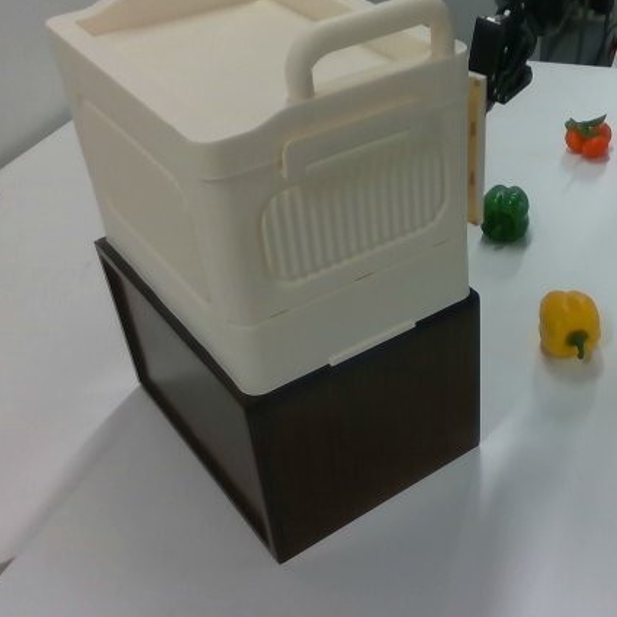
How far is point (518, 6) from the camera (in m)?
0.868
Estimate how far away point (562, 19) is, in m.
0.893
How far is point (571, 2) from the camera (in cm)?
89.4
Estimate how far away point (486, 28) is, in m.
0.851
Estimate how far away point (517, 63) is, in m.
0.905
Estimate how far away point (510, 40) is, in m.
0.876
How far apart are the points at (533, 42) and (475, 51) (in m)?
0.087
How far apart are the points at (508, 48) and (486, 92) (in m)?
0.047
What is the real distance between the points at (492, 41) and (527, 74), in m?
0.104
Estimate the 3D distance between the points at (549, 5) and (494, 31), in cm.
7.0
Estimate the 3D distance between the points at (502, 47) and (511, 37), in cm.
1.3
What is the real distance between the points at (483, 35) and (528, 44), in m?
0.079
